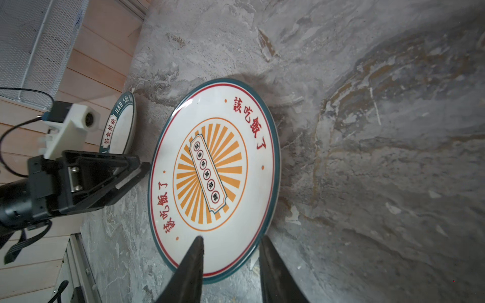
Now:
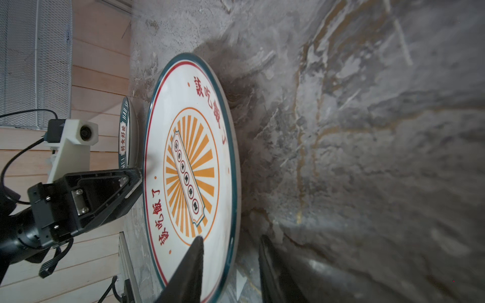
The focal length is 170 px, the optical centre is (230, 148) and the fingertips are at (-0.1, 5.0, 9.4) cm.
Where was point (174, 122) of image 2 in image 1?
[197, 126]
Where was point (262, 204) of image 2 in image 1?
[282, 194]
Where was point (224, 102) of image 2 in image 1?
[272, 121]
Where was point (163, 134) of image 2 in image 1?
[181, 135]
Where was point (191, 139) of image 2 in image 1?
[218, 142]
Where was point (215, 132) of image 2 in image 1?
[247, 140]
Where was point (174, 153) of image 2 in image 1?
[193, 152]
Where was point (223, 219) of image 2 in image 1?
[250, 205]
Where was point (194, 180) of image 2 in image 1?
[217, 175]
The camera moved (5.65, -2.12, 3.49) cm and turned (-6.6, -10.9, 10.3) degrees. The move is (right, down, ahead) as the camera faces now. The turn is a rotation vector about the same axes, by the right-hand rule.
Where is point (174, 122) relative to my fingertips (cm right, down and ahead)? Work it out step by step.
In image 1: (197, 126)
Lens distortion: small
With the camera's turn undone = (197, 126) rotated by (6.6, 10.9, -10.3) degrees = (224, 110)
Parallax in x = 224 - 174 = 50 px
Pixels from centre = 224 - 230 = -6 px
Depth = (focal length * move right - pixels from centre * move ahead) / parallax = (170 * 5.65 - (-6) * 3.49) / 50 = (960.5 - (-20.94)) / 50 = 981.44 / 50 = 19.6 cm
Right of the camera = (x - centre x) * depth / focal length = (174 - 230) * 19.6 / 170 = -6.5 cm
Down from the camera = (y - centre y) * depth / focal length = (122 - 148) * 19.6 / 170 = -3.0 cm
Offset = (right, down, depth) - fingertips = (-6.5, -3.0, 19.6) - (-0.1, 5.0, 9.4) = (-6.4, -8.0, 10.2) cm
Between the fingers? no
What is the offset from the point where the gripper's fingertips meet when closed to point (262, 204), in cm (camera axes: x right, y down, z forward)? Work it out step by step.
In image 1: (282, 194)
Lens distortion: small
With the camera's turn undone = (282, 194) rotated by (6.6, 10.9, -10.3) degrees = (325, 163)
Parallax in x = 325 - 262 = 63 px
Pixels from centre = 325 - 230 = 95 px
Depth = (focal length * move right - pixels from centre * move ahead) / parallax = (170 * 5.65 - 95 * 3.49) / 63 = (960.5 - 331.55) / 63 = 628.95 / 63 = 10.0 cm
Right of the camera: about 1.9 cm
Down from the camera: about 3.1 cm
Offset = (right, down, depth) - fingertips = (1.9, 3.1, 10.0) - (-0.1, 5.0, 9.4) = (2.0, -1.9, 0.6) cm
Between the fingers? maybe
